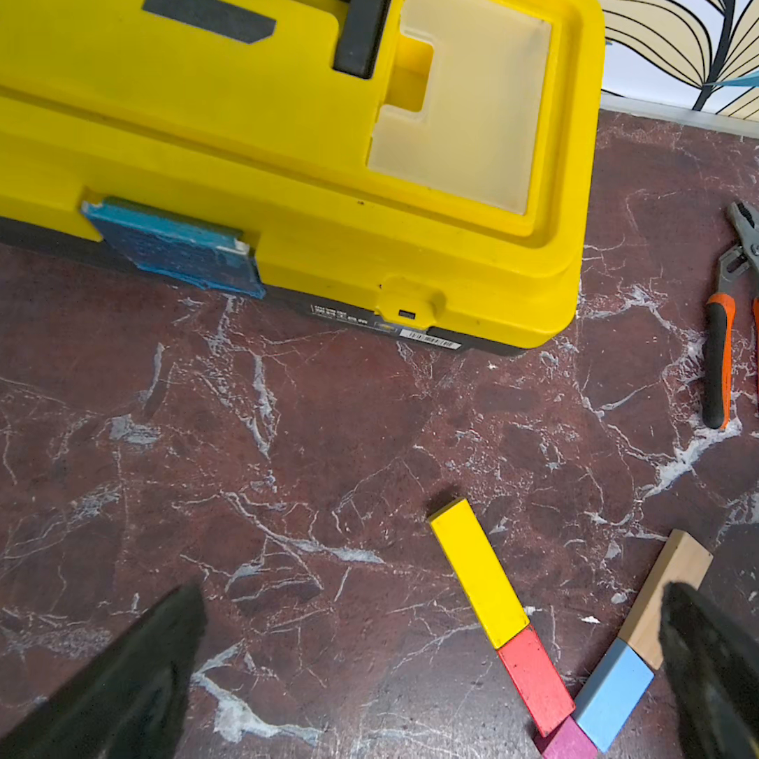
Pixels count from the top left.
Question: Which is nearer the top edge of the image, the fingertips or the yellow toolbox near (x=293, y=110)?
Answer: the yellow toolbox near (x=293, y=110)

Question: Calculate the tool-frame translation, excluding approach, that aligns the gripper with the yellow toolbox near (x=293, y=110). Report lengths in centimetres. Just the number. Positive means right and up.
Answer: -5.4, 7.9

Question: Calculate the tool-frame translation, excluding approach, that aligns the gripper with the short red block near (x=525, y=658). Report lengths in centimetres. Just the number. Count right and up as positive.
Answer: 6.6, -23.9

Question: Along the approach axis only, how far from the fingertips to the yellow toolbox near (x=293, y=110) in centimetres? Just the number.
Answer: 14.2

